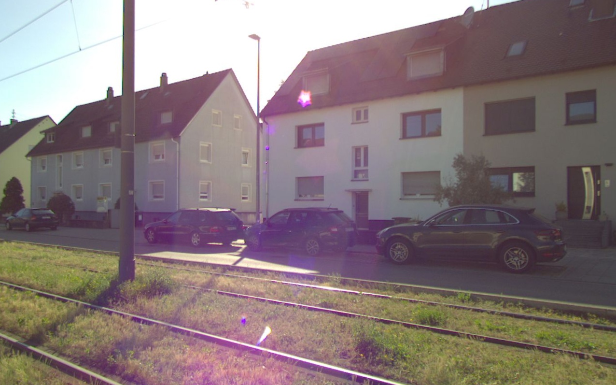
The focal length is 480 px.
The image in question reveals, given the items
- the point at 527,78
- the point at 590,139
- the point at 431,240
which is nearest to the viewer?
the point at 431,240

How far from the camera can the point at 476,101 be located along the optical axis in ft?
71.5

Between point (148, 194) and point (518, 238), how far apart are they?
28.3m

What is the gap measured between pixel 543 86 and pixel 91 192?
33428mm

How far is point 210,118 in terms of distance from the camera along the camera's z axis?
35.4 metres

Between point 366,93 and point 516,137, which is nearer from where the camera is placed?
point 516,137

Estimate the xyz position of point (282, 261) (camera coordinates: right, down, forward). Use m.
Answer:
(-0.78, 1.95, 14.02)

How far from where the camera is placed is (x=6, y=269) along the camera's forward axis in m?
10.2

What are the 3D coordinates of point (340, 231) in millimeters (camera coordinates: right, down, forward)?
(966, 1163, 15006)

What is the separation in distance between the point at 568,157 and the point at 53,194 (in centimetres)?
3944

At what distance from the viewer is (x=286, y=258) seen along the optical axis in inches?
604

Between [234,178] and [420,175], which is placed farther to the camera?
[234,178]

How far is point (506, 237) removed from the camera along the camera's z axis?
38.9ft

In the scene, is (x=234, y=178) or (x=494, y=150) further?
(x=234, y=178)

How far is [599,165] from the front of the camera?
1950cm

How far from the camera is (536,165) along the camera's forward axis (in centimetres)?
2043

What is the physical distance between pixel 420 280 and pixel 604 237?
10.1 m

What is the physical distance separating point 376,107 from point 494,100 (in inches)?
215

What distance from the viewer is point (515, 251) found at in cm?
1191

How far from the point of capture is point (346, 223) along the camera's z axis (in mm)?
15099

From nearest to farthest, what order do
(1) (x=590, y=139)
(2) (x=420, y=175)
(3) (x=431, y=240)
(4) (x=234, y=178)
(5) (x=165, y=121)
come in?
(3) (x=431, y=240)
(1) (x=590, y=139)
(2) (x=420, y=175)
(5) (x=165, y=121)
(4) (x=234, y=178)

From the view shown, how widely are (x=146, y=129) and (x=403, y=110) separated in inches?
825

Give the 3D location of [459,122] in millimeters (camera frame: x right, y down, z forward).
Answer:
(6635, -3000, 22228)
